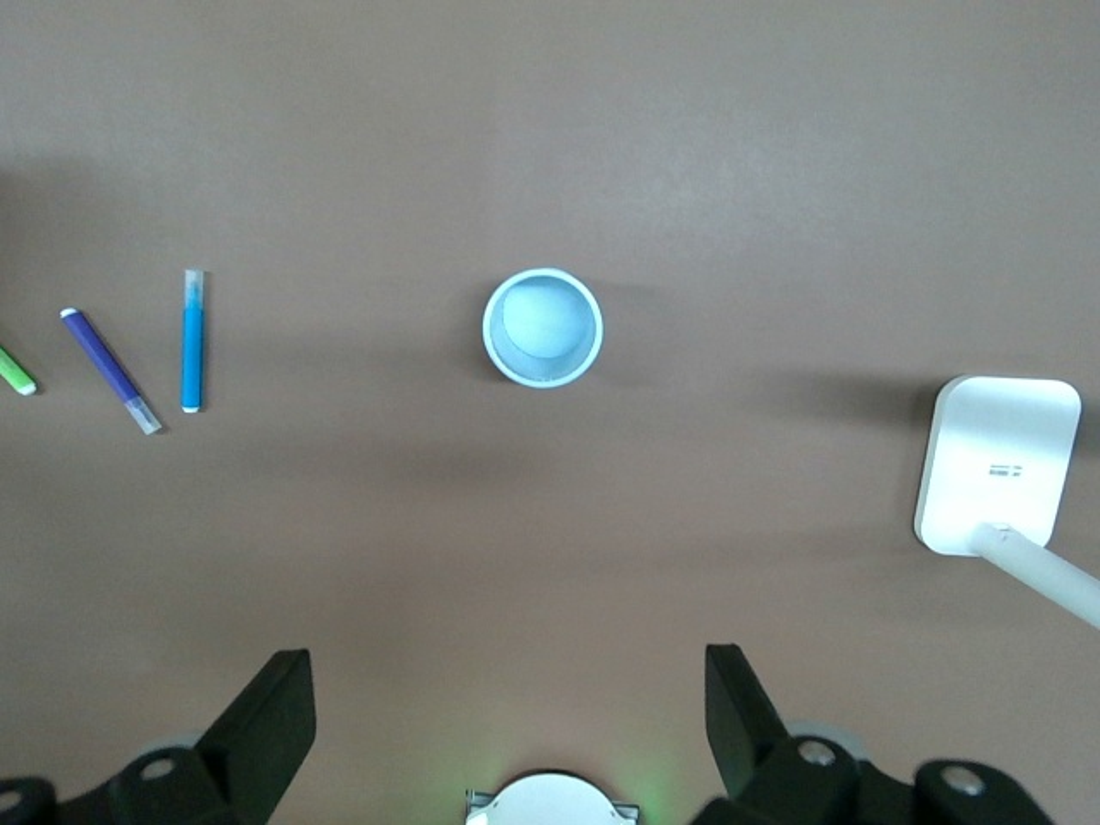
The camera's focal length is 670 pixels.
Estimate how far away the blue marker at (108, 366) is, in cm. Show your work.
True size ≈ 13.3 cm
Edges: (67, 309), (155, 431)
Size in pixels = √((155 - 67)² + (431 - 309)²) = 150 px
Depth = focal length · true size / size in pixels = 670 · 13.3 / 150 = 59.4 cm
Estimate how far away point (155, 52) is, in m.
0.557
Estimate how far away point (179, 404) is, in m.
0.628
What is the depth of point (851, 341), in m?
0.590
